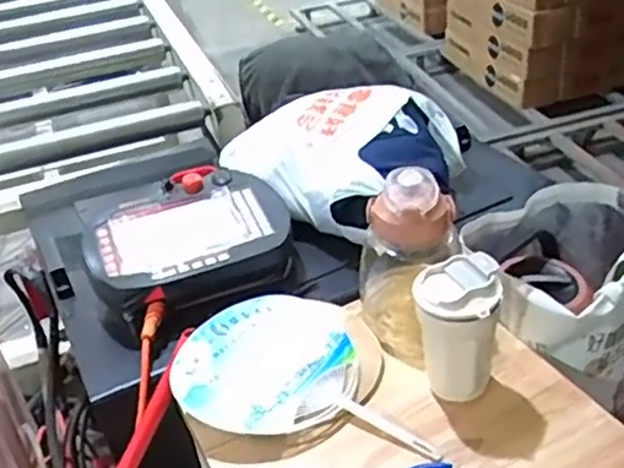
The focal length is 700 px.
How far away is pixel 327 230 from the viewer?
3.287ft

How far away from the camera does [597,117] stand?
2.315 m

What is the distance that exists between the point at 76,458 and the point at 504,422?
2.310 feet

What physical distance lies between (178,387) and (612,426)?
47.0 centimetres

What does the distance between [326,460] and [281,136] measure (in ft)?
1.685

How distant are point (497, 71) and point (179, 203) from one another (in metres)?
1.759

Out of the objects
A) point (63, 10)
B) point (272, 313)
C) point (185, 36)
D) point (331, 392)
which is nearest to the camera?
point (331, 392)

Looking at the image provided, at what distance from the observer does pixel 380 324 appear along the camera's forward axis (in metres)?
0.882

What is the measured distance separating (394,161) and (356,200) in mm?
84

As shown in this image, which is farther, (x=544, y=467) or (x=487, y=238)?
(x=487, y=238)

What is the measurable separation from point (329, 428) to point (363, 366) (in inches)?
3.61

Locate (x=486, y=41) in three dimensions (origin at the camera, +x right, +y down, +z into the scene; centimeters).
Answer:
(61.9, -68.7, 248.1)

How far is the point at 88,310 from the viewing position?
3.135 ft

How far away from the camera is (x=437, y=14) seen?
280.6 centimetres

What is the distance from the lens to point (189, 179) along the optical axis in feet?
3.365

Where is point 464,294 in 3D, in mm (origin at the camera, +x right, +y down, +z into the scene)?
(153, 61, 700)

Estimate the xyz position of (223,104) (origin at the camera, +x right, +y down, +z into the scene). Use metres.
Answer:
(-0.152, -0.223, 1.196)

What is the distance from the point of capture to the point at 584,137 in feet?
7.186

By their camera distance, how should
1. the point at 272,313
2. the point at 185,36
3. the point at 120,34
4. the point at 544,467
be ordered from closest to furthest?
the point at 544,467 → the point at 272,313 → the point at 185,36 → the point at 120,34

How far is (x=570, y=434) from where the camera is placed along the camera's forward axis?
0.738 m

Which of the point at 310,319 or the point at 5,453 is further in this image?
the point at 5,453

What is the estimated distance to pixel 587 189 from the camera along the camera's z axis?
1.016 metres

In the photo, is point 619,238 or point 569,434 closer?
point 569,434
